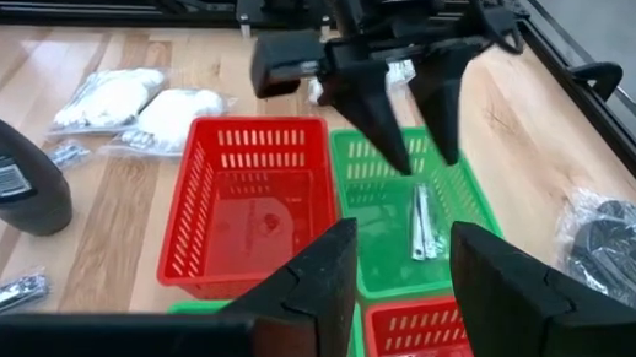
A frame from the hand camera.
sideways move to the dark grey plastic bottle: Left by 0.245 metres.
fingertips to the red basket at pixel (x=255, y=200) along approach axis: 0.225 metres.
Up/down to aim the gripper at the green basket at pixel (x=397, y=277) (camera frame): Down.
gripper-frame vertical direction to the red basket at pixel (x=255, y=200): Down.
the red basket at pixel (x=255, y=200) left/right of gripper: Left.
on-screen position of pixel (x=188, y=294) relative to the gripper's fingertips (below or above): Below.
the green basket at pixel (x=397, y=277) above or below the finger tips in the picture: Below.
